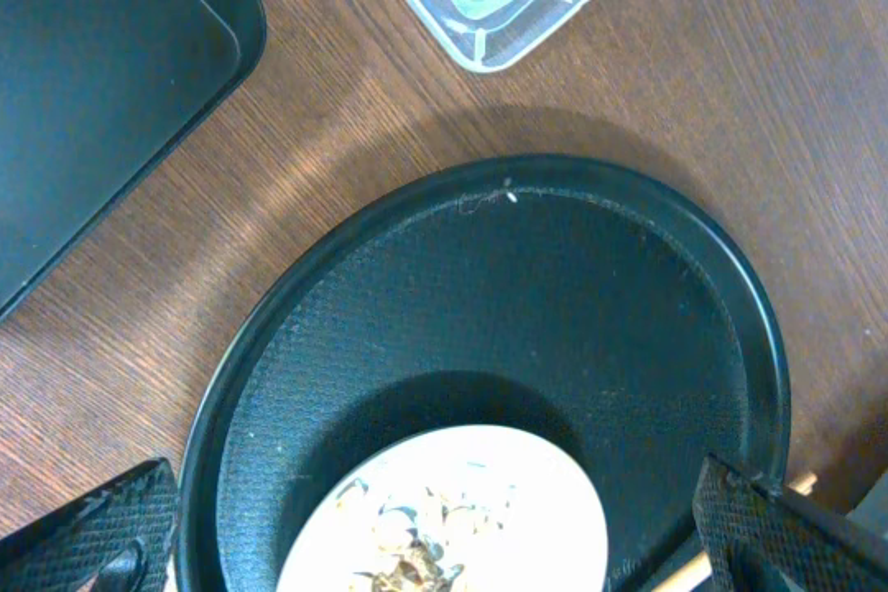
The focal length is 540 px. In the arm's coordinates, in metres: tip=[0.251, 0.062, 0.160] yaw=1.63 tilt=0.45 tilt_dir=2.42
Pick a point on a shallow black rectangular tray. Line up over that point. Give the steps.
Shallow black rectangular tray: pixel (66, 87)
Going straight down, the gripper lands at: (324, 317)
Gap right in the picture: about -0.099 m
Gap up in the picture: about 0.097 m
Picture right, in the arm's axes = (cos(yaw), sin(yaw)) = (cos(1.63), sin(1.63)) = (-0.059, 0.998)
Picture up, in the arm's axes = (-sin(yaw), cos(yaw)) = (-0.998, -0.059)
Move = gap right * picture right + gap up * picture up = -0.099 * (-0.059, 0.998) + 0.097 * (-0.998, -0.059) = (-0.091, -0.105) m
New position = tip + move = (0.251, 0.062) + (-0.091, -0.105) = (0.160, -0.043) m
Length of the move = sqrt((-0.091)^2 + (-0.105)^2) = 0.139 m
Already lined up (within 0.02 m)? 0.139 >= 0.02, so no
